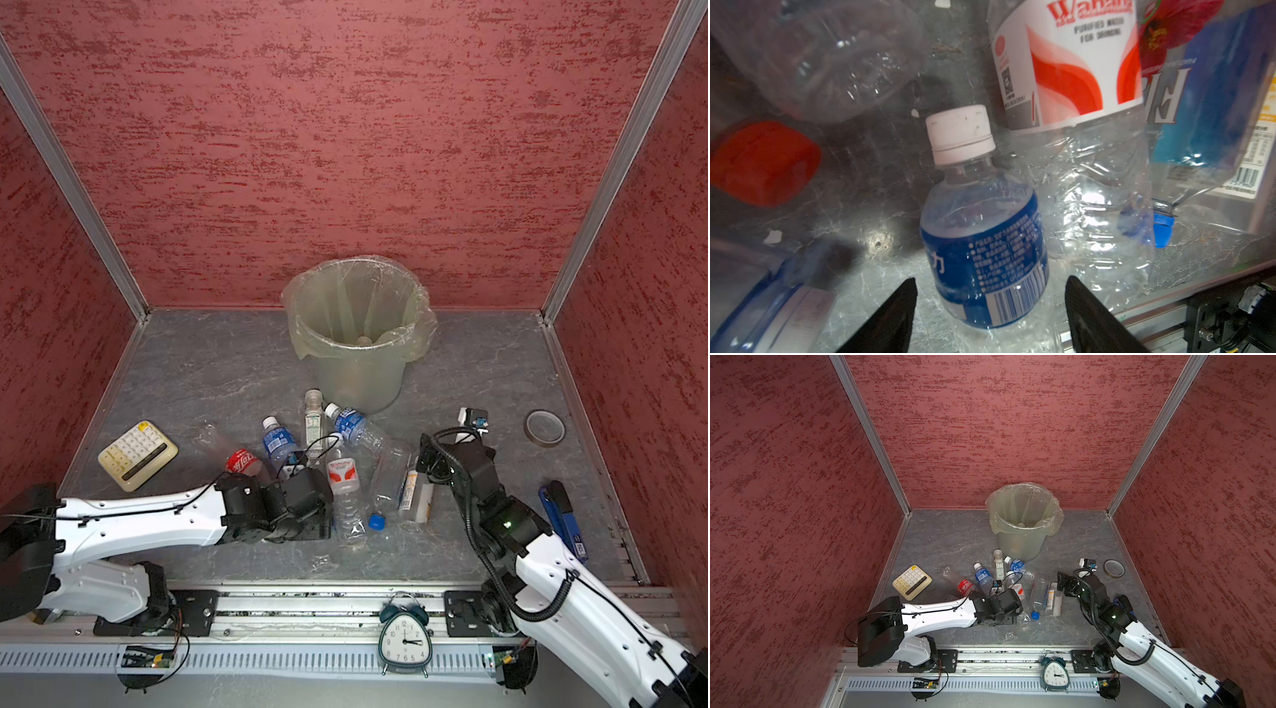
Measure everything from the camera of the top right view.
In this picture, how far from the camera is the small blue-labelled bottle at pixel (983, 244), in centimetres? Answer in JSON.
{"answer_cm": 8.0}

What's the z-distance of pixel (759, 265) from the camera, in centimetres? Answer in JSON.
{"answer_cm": 8.8}

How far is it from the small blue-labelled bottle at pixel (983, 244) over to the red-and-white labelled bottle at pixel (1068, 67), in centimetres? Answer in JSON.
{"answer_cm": 7.5}

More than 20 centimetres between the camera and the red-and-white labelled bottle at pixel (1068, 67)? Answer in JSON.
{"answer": false}

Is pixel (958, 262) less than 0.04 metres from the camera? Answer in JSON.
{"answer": false}

